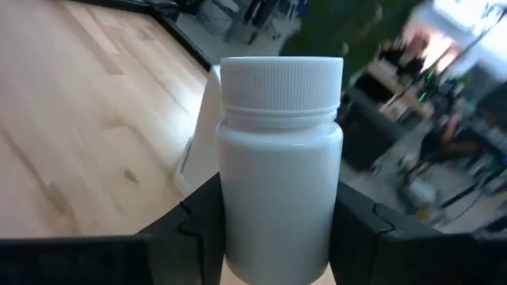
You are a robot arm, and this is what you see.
Before I do anything, I need to know how wide the ribbed cap is. Use cm.
Answer: 1.5 centimeters.
Which is more close to camera, the ribbed cap or the tall green cactus?
[1] the tall green cactus [2] the ribbed cap
Answer: 2
What is the longest dimension of the ribbed cap?
[1] 7.3 centimeters [2] 15.6 centimeters [3] 3.4 centimeters [4] 1.6 centimeters
Answer: 3
For the log: distance between the ribbed cap at pixel [277, 86] and the white bottle at pixel [280, 134], in cm?
Answer: 1.3 centimeters.
